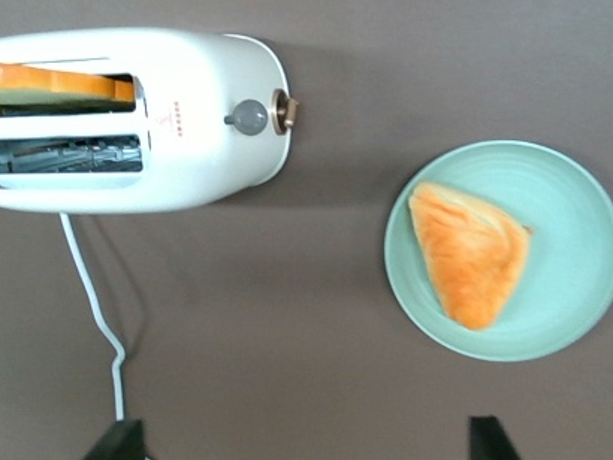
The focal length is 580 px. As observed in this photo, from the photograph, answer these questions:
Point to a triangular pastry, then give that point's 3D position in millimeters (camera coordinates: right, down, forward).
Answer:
[470, 254], at (136, 20, 470)

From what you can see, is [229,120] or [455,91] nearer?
[229,120]

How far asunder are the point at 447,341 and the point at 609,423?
17.0 cm

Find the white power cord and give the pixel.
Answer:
(94, 308)

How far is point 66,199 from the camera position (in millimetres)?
429

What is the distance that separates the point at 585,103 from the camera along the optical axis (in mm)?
460

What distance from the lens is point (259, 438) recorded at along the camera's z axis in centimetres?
62.2

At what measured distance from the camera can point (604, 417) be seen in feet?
1.696

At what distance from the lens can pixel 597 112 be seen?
0.459 metres

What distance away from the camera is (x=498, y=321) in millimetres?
513

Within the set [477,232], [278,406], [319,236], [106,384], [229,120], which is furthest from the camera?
[106,384]

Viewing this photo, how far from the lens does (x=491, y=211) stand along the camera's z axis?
476mm

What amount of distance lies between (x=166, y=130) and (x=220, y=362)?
0.303 m

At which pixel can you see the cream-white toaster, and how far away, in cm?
[196,166], 39.7 cm

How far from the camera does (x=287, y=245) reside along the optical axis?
0.562 metres

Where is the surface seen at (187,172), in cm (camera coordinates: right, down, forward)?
(-8.1, -3.9, 40.0)

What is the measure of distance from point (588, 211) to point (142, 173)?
1.172ft

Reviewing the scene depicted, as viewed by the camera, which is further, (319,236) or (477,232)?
(319,236)

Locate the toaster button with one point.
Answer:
[248, 115]

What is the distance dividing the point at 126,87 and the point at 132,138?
36mm

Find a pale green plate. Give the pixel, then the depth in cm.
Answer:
[583,291], 48.5 cm

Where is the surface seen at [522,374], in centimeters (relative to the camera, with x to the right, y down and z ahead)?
(20.3, 13.6, 52.9)
